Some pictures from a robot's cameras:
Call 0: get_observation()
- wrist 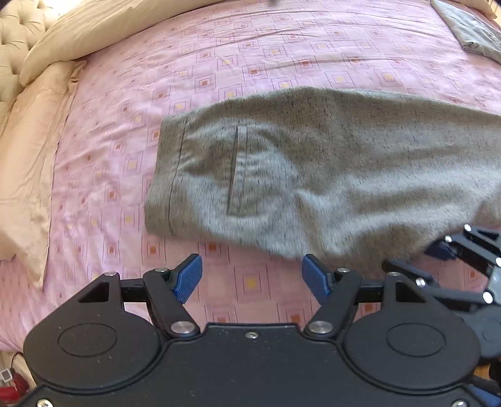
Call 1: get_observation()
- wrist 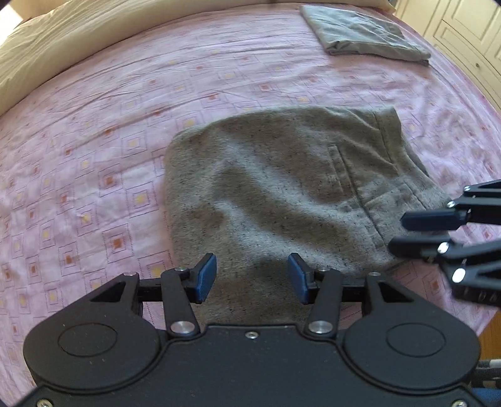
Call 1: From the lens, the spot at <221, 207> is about 179 millimetres away.
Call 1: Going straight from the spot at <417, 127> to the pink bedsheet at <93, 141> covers 507 millimetres.
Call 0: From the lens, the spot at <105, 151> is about 344 millimetres away.
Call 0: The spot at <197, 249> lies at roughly 264 millimetres from the camera.
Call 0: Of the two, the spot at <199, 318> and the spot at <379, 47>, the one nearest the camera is the spot at <199, 318>.
